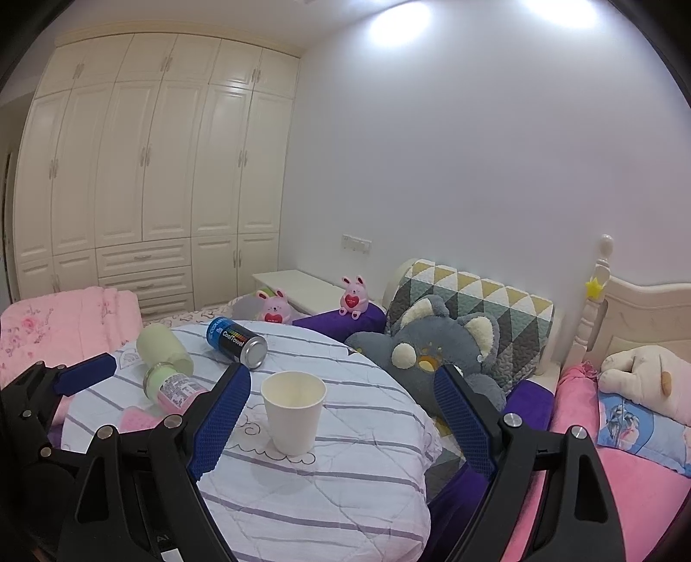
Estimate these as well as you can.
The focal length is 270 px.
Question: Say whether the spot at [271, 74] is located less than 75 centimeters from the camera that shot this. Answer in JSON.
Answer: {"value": false}

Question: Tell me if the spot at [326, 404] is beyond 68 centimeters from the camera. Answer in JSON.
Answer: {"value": false}

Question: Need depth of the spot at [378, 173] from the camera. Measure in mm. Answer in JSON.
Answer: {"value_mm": 1375}

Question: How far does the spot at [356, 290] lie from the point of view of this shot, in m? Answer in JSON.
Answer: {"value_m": 1.060}

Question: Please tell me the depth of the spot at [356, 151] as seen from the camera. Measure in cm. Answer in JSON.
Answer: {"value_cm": 147.0}

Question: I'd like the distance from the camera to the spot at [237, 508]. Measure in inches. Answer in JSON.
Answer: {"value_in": 7.4}

